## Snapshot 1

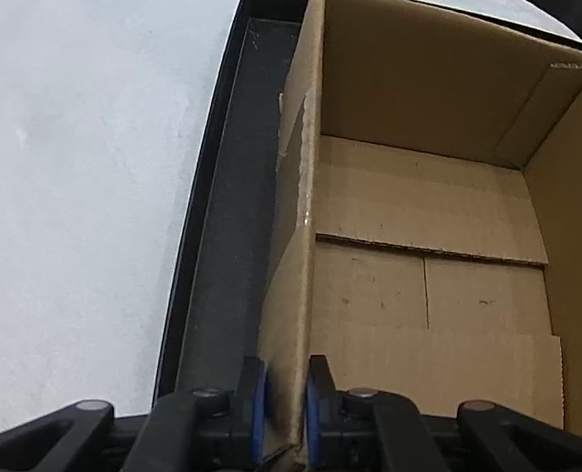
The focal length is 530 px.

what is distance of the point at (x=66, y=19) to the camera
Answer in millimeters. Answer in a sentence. The distance from the camera to the point at (x=66, y=19) is 348 mm.
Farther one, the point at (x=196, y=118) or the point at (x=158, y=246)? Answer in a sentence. Seen from the camera, of the point at (x=196, y=118) and the point at (x=158, y=246) the further one is the point at (x=196, y=118).
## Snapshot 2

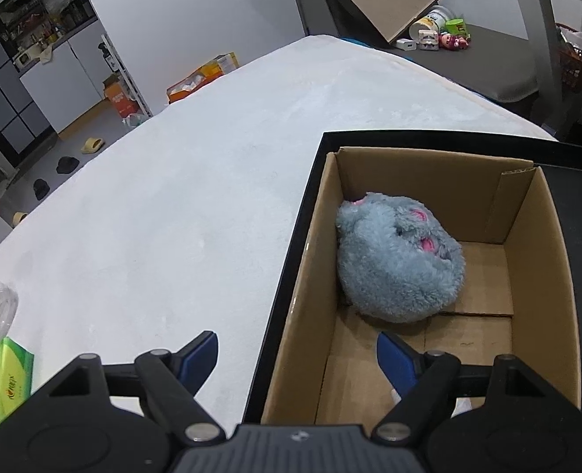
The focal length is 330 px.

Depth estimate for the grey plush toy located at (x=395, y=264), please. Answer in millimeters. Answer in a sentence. The grey plush toy located at (x=395, y=264) has a depth from the camera of 185 mm.
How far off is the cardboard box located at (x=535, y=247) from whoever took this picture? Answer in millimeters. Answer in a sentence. Looking through the camera, the cardboard box located at (x=535, y=247) is about 175 mm away.
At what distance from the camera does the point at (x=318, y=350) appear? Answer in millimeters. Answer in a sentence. The point at (x=318, y=350) appears at a camera distance of 199 mm.
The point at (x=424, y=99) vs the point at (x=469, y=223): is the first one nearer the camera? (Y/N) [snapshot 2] N.
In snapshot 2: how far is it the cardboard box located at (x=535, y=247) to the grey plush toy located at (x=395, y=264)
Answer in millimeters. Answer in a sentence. The cardboard box located at (x=535, y=247) and the grey plush toy located at (x=395, y=264) sit about 105 mm from each other.
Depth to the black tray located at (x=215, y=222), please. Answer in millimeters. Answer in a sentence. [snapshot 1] The photo places the black tray located at (x=215, y=222) at a depth of 264 mm.
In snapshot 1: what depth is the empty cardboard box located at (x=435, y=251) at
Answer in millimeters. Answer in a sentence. The empty cardboard box located at (x=435, y=251) sits 254 mm from the camera.
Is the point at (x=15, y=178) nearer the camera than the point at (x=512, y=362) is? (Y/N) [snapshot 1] N.
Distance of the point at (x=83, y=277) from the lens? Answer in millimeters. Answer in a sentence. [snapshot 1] The camera sees the point at (x=83, y=277) at a depth of 240 mm.
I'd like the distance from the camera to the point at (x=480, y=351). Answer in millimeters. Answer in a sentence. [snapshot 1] The point at (x=480, y=351) is at a depth of 221 mm.
